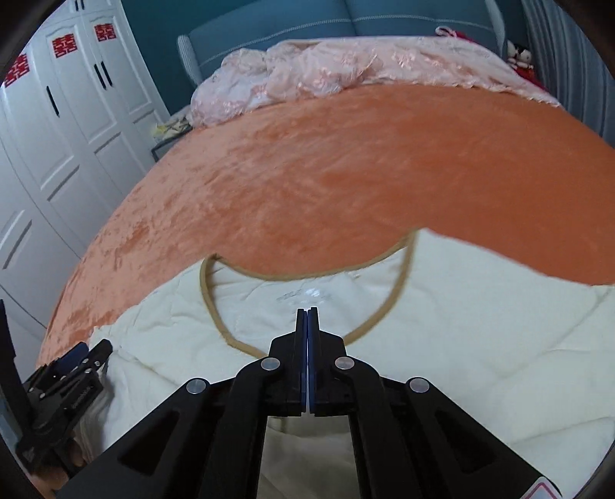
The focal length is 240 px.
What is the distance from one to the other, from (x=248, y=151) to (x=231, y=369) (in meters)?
0.434

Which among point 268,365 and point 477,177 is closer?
point 268,365

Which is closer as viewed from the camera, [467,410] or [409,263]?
[467,410]

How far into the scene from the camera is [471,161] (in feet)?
0.802

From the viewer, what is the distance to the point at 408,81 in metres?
0.617

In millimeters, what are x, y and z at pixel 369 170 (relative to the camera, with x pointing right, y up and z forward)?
(77, 109, 278)

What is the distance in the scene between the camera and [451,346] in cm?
10.3

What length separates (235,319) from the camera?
0.167 meters

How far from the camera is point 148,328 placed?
0.165 m

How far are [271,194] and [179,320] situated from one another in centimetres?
19.6

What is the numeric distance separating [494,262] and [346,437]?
13.5cm

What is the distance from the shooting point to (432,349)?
10.6 cm

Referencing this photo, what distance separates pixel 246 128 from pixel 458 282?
0.665 m

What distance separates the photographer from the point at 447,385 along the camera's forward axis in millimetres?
91

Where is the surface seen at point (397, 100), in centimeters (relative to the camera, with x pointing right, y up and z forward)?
(22.6, 39.9, 47.7)

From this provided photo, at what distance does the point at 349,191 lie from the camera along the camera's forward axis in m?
0.259

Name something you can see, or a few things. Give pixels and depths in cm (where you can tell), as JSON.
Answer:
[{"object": "jacket", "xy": [480, 326], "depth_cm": 10.1}, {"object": "pink lace blanket", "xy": [346, 65]}, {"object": "blue headboard", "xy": [384, 19]}]

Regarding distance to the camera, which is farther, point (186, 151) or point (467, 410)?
point (186, 151)
